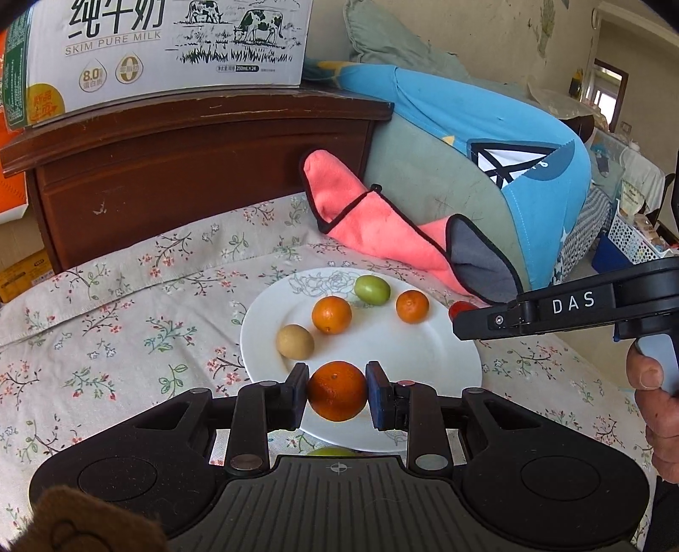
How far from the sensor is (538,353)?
11.59 inches

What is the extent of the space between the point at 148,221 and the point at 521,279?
1.451 feet

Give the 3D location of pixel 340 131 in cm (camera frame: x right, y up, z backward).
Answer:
(-0.1, 22.1, -39.4)

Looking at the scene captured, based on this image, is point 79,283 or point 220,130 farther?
point 220,130

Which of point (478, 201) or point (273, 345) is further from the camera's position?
point (478, 201)

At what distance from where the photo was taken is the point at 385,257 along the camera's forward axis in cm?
40.5

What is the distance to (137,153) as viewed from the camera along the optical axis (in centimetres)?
23.8

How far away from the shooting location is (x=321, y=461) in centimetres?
6.1

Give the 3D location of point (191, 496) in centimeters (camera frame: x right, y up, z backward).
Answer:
(-2.8, -3.8, -4.6)

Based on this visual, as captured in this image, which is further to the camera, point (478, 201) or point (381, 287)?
point (478, 201)

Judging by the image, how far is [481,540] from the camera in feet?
0.120

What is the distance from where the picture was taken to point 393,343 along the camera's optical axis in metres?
0.276

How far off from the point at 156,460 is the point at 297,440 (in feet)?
0.499

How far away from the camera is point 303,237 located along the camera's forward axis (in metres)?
0.392

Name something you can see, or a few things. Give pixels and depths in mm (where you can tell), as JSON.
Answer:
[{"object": "white plate", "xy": [425, 365], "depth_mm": 260}, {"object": "brown fruit", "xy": [295, 341], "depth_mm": 229}, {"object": "green fruit", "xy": [331, 452]}, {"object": "dark wooden headboard", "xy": [191, 170], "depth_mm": 292}, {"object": "floral cloth", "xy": [127, 331], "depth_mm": 233}, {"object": "milk carton box", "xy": [170, 47], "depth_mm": 222}]

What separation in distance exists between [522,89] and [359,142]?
146.7cm

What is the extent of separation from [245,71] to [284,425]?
0.379m

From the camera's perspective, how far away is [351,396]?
5.06 inches
